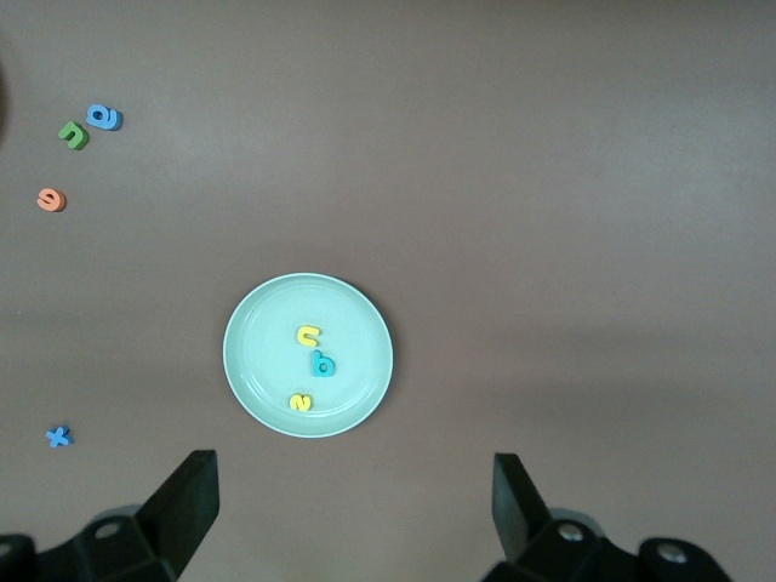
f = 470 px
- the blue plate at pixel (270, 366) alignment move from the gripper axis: 13.1 centimeters left and 7.7 centimeters down
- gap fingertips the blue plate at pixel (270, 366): 42.8 centimeters
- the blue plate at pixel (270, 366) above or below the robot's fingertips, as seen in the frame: above
